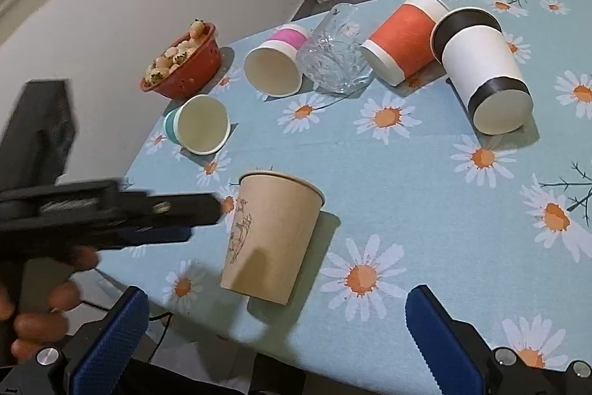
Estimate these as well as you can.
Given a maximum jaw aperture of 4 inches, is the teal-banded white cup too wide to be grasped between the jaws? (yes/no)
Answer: no
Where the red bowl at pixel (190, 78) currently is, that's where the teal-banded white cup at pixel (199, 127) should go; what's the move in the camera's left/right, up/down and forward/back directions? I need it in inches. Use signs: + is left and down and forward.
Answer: 2.1, -5.0, 5.3
